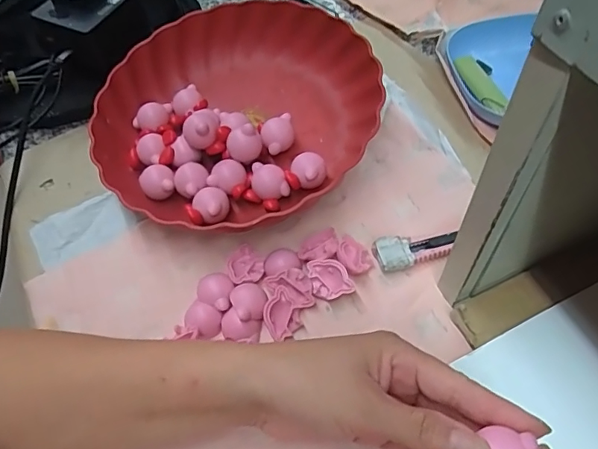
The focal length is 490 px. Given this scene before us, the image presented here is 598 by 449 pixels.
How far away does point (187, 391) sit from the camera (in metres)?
0.266

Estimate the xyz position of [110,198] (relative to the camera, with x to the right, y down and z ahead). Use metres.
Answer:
(-0.162, -0.022, 0.418)

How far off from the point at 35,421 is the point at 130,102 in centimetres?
28.6

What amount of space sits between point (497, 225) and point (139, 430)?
23.1 cm

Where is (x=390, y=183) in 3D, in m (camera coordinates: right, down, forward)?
(0.078, -0.035, 0.416)

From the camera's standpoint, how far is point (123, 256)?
0.389 metres

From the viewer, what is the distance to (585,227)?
358 millimetres

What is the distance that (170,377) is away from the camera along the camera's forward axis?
267mm

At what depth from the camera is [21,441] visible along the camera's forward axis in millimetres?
272

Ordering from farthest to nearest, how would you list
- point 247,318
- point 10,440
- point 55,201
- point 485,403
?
point 55,201 → point 247,318 → point 10,440 → point 485,403

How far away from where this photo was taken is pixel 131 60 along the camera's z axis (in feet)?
1.507

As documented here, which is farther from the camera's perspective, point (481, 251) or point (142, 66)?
point (142, 66)

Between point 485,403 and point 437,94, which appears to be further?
point 437,94

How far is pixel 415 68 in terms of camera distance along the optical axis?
50.9 centimetres

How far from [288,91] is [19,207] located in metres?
0.268

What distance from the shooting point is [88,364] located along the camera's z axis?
279mm

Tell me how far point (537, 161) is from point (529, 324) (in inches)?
5.94

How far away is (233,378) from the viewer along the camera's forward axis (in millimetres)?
254

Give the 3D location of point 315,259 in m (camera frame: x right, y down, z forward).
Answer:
(0.012, 0.026, 0.363)

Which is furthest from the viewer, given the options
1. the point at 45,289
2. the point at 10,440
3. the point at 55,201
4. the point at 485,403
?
the point at 55,201

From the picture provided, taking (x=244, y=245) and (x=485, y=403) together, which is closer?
(x=485, y=403)

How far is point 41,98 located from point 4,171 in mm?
83
